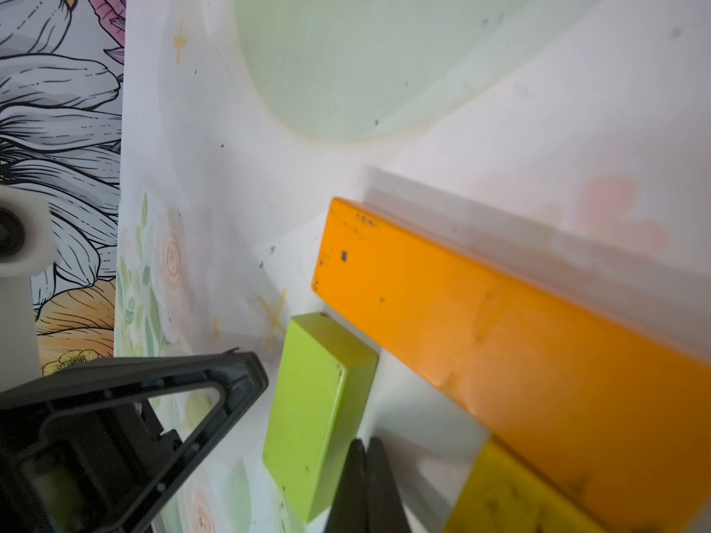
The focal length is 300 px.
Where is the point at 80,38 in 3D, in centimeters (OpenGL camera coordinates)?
(-26.3, 20.4, -30.2)

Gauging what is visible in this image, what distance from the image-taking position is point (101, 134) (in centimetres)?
34.0

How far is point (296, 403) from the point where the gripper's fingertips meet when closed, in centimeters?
2.6

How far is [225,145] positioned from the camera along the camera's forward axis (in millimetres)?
154

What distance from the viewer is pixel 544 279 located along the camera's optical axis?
61 millimetres

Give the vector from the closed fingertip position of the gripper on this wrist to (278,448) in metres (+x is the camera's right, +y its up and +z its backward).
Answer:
(-0.031, -0.006, -0.011)

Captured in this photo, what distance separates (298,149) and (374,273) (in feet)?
0.208

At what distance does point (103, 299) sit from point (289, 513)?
1.379 feet

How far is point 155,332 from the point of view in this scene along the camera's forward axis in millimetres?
260

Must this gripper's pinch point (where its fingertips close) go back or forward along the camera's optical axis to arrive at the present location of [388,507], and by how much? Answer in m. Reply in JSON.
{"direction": "back", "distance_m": 0.029}

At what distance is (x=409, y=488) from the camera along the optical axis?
86 millimetres

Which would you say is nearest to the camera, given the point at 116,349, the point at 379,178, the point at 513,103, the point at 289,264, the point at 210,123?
the point at 513,103

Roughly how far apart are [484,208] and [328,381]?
0.197 ft

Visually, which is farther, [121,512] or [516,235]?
[121,512]

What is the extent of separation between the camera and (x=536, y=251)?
0.062 m

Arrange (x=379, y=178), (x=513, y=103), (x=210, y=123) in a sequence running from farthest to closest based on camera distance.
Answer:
(x=210, y=123) → (x=379, y=178) → (x=513, y=103)

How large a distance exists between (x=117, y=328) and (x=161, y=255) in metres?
0.208

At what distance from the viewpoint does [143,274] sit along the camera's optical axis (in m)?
0.273

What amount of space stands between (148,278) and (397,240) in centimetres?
27.4

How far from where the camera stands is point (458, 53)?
7.1cm

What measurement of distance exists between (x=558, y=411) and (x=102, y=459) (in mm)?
152

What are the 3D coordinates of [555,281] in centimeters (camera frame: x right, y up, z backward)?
(4.1, -0.3, -5.9)

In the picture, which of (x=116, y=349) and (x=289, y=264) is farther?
(x=116, y=349)

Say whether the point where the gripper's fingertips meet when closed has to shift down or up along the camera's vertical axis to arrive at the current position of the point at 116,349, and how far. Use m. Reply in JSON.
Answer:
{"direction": "down", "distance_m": 0.045}

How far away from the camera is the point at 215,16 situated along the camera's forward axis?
15.5 centimetres

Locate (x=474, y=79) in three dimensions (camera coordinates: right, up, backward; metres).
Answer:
(0.027, 0.040, -0.069)
